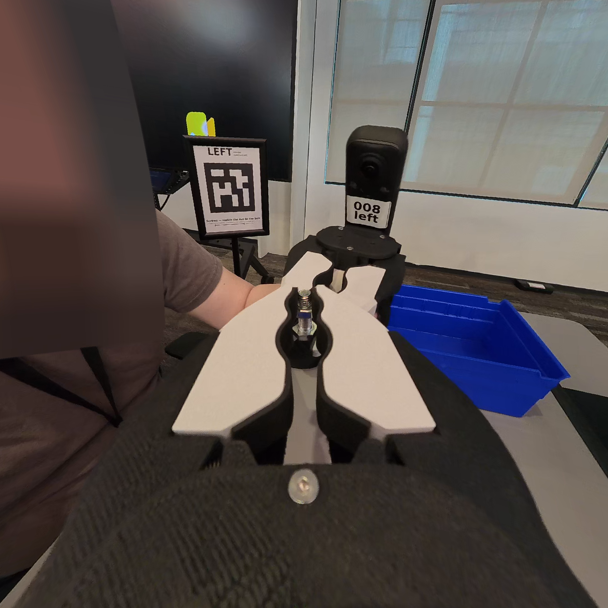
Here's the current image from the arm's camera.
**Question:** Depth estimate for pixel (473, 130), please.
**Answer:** It's about 226.2 centimeters away.

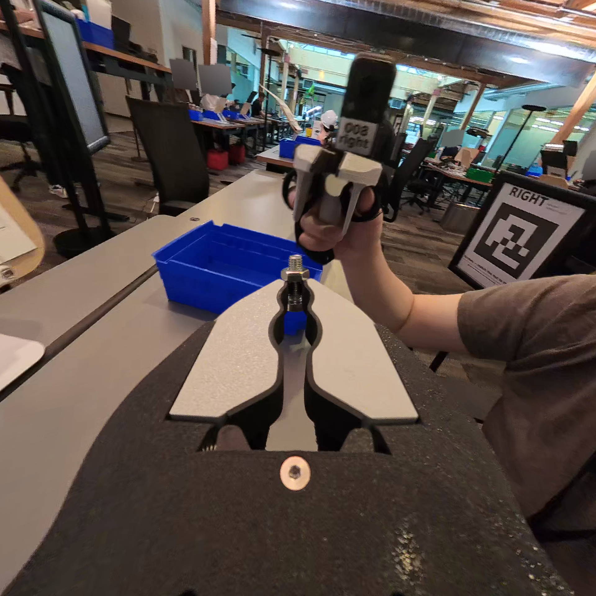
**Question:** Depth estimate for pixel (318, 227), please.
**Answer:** It's about 25.6 centimeters away.

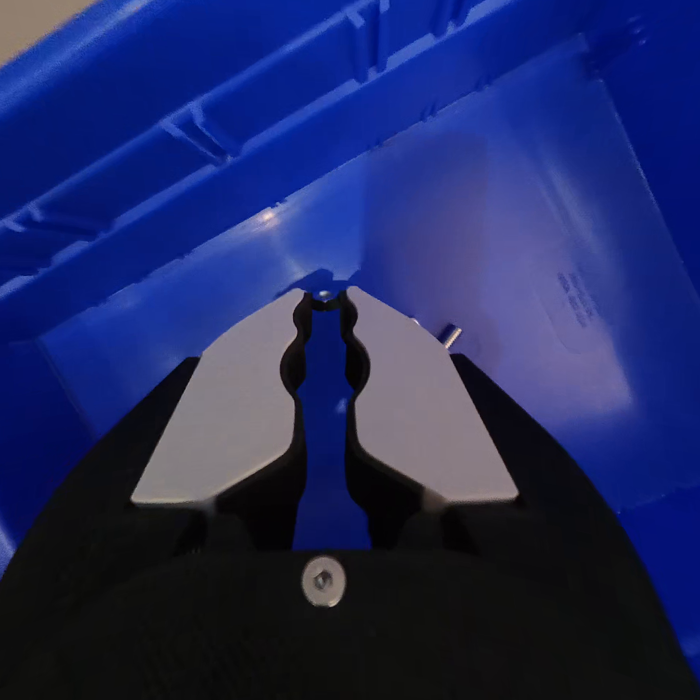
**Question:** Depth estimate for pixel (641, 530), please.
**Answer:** It's about 16.8 centimeters away.

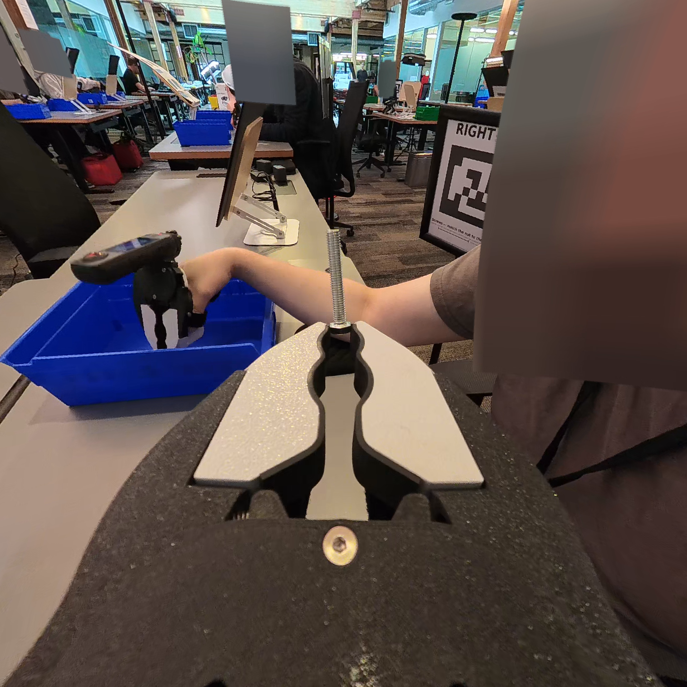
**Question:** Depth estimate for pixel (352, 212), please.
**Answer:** It's about 319.0 centimeters away.

